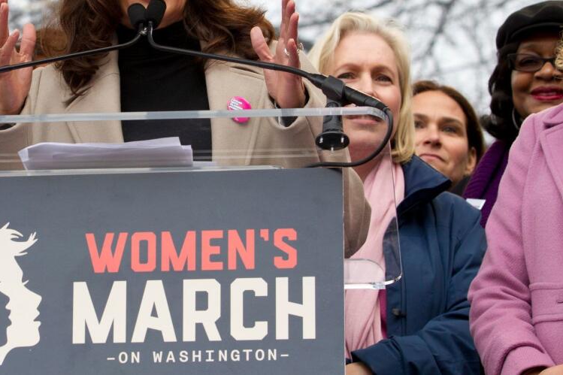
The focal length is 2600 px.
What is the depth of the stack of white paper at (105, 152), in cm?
485.5
